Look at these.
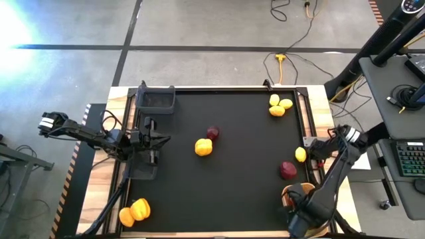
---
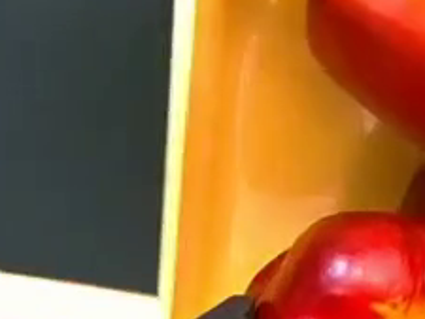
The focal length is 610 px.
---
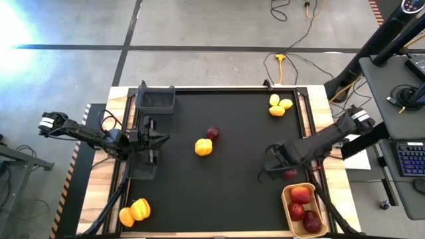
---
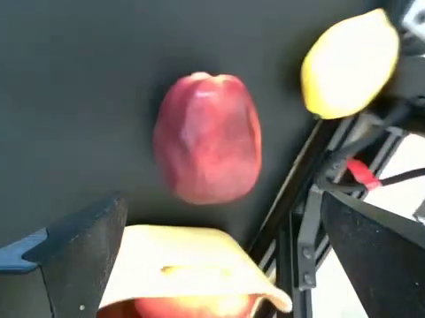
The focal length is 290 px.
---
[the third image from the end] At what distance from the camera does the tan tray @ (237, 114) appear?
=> 19.4 cm
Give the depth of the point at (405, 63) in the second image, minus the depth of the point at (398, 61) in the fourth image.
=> -5.9 cm
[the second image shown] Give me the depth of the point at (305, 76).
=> 19.1 cm
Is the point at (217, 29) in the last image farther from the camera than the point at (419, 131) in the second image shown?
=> Yes
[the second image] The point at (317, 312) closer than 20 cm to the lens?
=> Yes
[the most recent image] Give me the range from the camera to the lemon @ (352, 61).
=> 17.8 cm
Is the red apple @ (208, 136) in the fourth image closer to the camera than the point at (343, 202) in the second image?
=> Yes
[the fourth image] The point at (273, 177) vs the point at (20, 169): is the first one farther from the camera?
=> Yes
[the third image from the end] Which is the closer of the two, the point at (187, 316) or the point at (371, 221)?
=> The point at (371, 221)
